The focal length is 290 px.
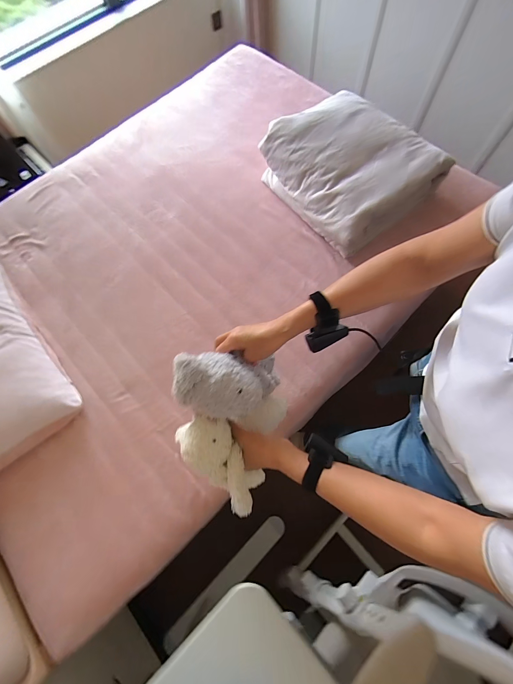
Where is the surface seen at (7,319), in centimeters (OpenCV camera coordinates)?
(-82.8, -7.4, 95.6)

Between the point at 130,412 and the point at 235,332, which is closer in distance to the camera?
the point at 235,332

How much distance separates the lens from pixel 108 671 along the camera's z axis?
86.1 cm

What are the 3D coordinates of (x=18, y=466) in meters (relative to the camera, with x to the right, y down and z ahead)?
(-0.721, 0.378, 0.874)

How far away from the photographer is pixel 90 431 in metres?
0.872

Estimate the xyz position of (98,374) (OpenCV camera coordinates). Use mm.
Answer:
(-519, 106, 944)

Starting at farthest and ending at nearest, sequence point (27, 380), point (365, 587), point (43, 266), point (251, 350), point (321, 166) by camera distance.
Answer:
point (43, 266), point (321, 166), point (27, 380), point (365, 587), point (251, 350)

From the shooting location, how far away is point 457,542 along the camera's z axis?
31.0 cm

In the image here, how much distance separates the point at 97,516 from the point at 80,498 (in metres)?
0.077

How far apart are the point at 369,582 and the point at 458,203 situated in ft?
4.412

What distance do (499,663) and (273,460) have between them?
0.513 metres

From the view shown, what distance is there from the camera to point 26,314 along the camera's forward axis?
3.295 ft

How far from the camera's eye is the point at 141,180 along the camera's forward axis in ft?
4.079

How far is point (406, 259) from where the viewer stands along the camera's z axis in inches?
15.39

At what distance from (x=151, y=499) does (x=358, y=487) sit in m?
0.635

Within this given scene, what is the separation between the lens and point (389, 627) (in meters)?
0.538

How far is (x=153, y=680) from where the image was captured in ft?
1.762

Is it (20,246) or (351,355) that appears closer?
(351,355)

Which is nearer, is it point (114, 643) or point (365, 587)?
point (365, 587)

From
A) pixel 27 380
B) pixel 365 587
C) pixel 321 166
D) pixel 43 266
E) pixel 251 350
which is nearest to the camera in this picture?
pixel 251 350

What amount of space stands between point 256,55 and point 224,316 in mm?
1503

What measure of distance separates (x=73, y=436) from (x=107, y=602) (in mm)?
437

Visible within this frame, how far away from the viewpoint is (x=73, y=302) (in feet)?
3.418
